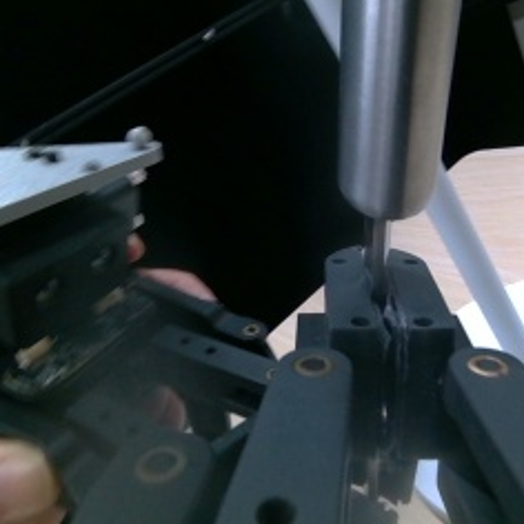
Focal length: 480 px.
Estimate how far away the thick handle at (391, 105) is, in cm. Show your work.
Real span ~ 1.7 cm
Edges: (341, 105), (445, 107)
Span in pixels = sqrt((445 - 341)**2 + (107 - 105)**2) = 104 px
Depth = focal length * real span / span in pixels = 480 * 1.7 / 104 = 7.8 cm
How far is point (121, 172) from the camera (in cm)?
14.2
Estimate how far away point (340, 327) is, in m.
0.083
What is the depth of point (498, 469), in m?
0.058
